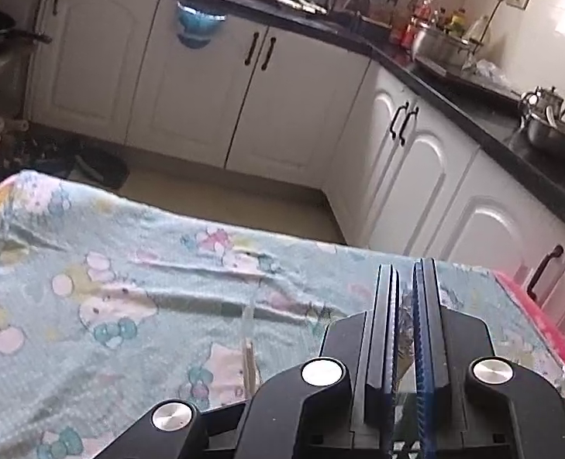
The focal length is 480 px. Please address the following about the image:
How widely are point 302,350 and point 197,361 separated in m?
0.115

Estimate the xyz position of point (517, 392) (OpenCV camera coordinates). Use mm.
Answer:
(37, 28, 69)

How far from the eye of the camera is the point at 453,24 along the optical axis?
6.146 ft

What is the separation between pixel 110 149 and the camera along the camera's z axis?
5.869 ft

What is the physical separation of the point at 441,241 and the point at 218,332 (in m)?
0.788

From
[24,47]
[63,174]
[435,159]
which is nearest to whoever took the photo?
[435,159]

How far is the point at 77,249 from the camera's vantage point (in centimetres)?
51.5

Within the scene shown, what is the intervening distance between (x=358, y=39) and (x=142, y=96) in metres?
0.842

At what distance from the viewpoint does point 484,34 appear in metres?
1.761

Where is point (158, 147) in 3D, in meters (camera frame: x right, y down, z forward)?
(-0.489, -0.302, 1.800)

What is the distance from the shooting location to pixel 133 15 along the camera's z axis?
1500 millimetres

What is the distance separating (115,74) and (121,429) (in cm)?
151.8

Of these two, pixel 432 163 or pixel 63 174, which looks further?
pixel 63 174

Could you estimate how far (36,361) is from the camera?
0.374m

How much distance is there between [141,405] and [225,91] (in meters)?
1.468

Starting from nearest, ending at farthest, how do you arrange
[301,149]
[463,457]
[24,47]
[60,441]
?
1. [463,457]
2. [60,441]
3. [24,47]
4. [301,149]

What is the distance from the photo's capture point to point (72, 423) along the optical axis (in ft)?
1.118

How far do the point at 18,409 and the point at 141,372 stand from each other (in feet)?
0.404

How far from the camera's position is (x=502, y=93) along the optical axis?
134.9 cm

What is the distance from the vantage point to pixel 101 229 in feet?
1.823

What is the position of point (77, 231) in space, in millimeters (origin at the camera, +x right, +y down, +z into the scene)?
(-246, 9, 532)

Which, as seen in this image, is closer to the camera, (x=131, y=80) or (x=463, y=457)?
(x=463, y=457)

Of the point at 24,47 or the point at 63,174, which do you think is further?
the point at 63,174
